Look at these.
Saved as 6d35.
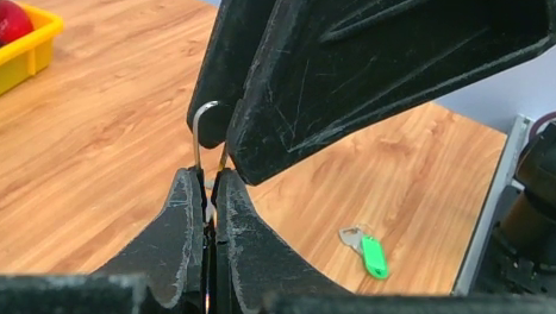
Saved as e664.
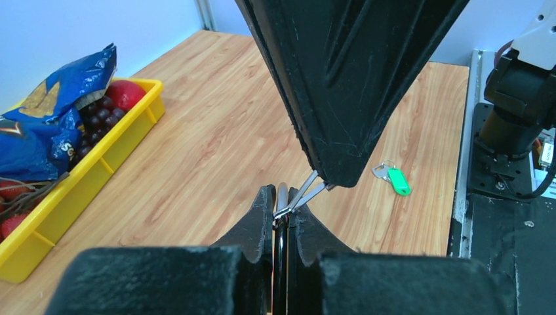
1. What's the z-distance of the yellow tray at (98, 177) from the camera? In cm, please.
41.9 cm
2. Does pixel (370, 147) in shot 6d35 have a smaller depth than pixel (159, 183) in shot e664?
no
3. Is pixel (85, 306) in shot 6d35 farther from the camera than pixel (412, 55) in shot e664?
no
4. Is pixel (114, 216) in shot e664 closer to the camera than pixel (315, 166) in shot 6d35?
yes
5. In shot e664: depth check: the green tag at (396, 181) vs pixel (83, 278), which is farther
the green tag at (396, 181)
